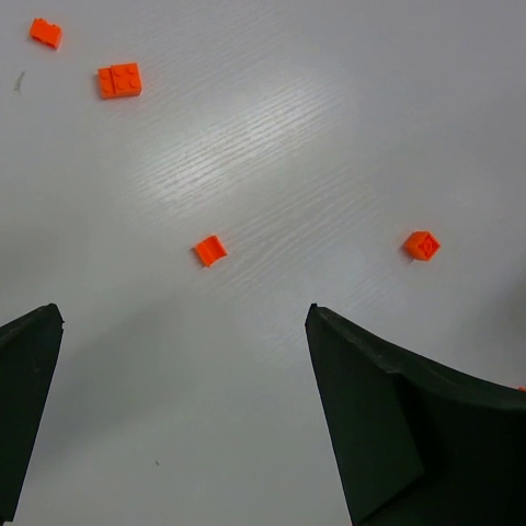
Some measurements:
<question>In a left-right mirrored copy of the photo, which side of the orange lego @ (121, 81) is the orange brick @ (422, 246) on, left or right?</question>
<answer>Left</answer>
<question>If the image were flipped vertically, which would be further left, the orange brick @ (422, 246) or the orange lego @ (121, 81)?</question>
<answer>The orange lego</answer>
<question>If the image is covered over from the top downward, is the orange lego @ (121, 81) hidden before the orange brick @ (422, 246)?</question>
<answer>Yes</answer>
